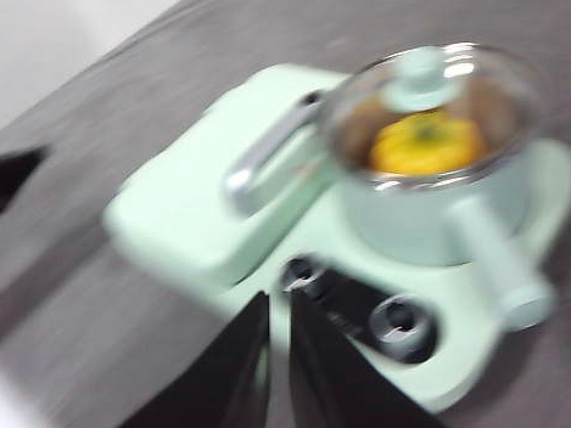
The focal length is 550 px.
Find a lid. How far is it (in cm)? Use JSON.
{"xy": [409, 136], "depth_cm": 43.9}
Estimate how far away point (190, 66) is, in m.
0.876
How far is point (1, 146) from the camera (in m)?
0.852
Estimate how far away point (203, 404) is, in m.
0.077
